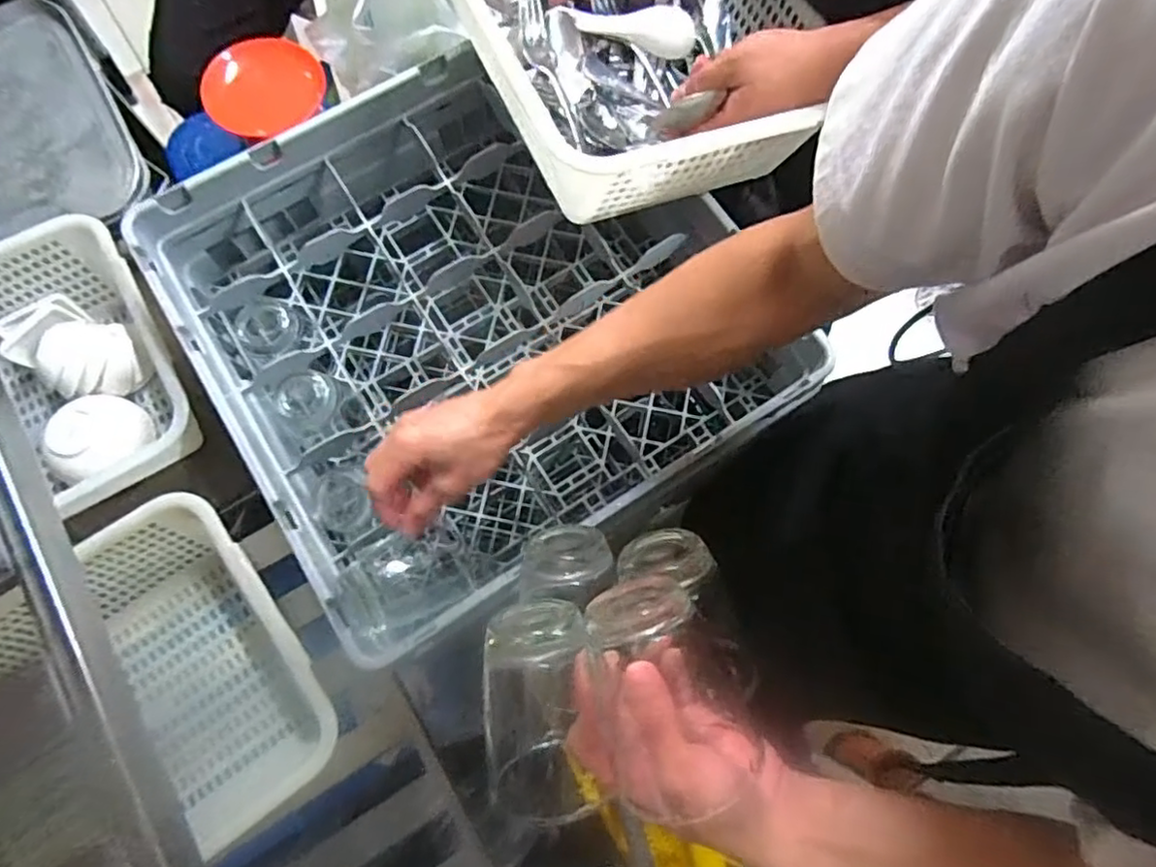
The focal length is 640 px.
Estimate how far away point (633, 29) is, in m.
0.584
